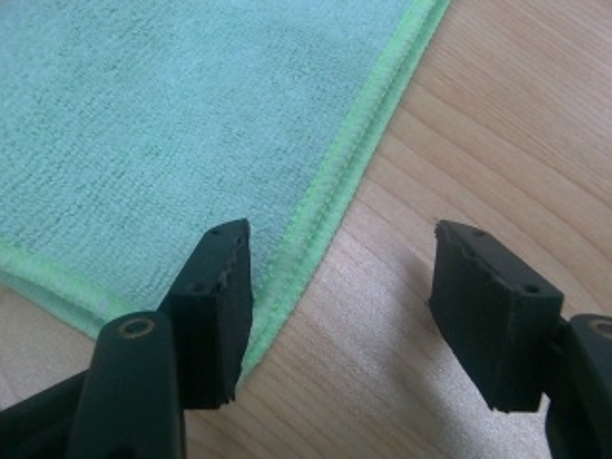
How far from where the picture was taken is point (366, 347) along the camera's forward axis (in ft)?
0.353

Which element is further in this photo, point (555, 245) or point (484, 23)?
point (484, 23)

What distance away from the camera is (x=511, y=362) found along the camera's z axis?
0.068 m

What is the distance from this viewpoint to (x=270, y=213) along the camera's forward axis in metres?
0.102

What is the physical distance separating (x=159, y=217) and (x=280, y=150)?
35 millimetres

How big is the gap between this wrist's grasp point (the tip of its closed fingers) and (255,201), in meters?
0.027

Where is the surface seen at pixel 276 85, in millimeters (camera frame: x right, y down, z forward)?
(-9, -42, 121)

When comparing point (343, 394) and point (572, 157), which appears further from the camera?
point (572, 157)

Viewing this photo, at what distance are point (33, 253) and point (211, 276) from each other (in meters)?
0.055

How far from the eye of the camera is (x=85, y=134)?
110 millimetres

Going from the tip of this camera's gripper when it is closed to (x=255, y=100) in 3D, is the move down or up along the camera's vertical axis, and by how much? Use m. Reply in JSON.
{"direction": "up", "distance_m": 0.043}

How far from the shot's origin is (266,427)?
0.100 m

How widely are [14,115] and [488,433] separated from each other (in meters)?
0.147

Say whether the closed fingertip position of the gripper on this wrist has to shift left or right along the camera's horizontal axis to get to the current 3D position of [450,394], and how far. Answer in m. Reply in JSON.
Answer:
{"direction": "right", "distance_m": 0.027}

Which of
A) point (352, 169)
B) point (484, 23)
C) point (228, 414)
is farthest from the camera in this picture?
point (484, 23)

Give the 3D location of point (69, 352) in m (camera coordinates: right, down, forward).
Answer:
(-0.060, 0.031, 0.106)

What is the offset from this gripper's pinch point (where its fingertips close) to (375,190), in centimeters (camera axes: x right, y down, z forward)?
(1.2, -1.8, 1.1)

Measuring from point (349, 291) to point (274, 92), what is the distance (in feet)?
0.198

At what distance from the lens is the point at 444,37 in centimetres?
14.6

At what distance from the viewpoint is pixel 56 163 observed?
0.343 feet

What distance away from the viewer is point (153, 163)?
0.107 metres

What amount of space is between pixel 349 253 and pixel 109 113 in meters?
0.076

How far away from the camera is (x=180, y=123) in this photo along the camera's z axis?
0.372 ft

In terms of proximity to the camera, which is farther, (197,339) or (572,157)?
(572,157)

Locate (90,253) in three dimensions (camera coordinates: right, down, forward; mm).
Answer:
(-50, 6, 97)

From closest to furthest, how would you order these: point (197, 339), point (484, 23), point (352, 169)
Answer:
1. point (197, 339)
2. point (352, 169)
3. point (484, 23)
